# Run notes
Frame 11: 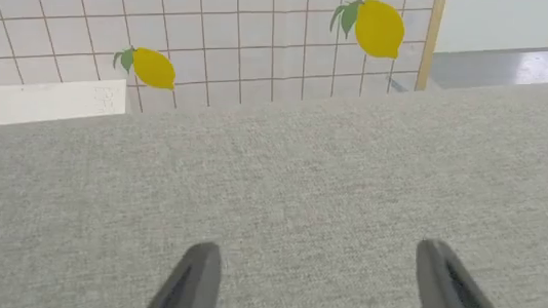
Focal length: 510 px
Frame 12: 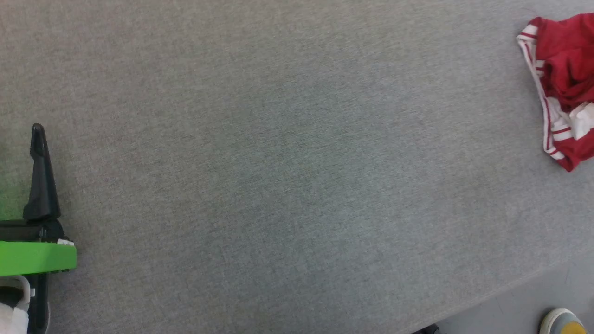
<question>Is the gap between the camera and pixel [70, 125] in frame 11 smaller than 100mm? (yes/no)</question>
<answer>No.</answer>
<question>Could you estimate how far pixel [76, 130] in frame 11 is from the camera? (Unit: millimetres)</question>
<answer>232mm.</answer>
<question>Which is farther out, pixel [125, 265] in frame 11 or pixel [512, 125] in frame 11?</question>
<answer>Pixel [512, 125] in frame 11.</answer>
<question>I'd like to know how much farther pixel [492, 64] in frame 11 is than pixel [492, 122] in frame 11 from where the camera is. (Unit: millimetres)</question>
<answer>846mm.</answer>
